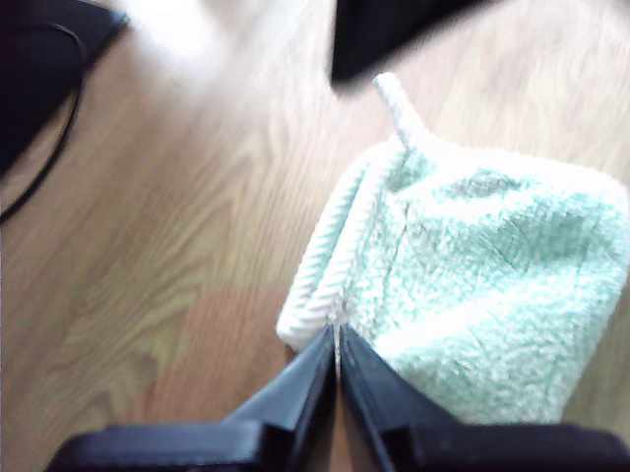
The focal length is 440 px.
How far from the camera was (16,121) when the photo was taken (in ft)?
1.054

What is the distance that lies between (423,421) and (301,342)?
0.131 meters

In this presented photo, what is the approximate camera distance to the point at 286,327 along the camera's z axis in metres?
0.208

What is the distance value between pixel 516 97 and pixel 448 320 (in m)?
0.165

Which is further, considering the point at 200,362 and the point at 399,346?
the point at 200,362

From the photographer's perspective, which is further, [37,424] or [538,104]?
[538,104]

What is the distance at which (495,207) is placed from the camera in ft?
0.739

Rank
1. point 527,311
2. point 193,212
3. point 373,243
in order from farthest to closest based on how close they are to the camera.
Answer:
point 193,212 → point 373,243 → point 527,311

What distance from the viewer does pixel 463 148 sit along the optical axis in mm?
276

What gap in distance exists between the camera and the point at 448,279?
8.71 inches

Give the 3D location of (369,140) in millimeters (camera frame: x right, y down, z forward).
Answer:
(31, -66, 288)

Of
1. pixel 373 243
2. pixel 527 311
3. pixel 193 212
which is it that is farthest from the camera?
pixel 193 212

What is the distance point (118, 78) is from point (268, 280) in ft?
0.676

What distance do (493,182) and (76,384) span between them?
0.249 metres

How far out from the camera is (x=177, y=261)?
269mm

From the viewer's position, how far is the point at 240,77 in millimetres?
323

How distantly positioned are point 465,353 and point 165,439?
0.521 feet

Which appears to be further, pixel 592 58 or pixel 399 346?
pixel 592 58

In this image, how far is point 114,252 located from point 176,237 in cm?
3.9

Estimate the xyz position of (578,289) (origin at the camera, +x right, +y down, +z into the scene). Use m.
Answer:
(0.115, 0.022, 0.200)

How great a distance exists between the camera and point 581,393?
213mm

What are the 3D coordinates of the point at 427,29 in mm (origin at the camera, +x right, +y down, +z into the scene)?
(37, -73, 154)

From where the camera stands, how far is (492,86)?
0.292m
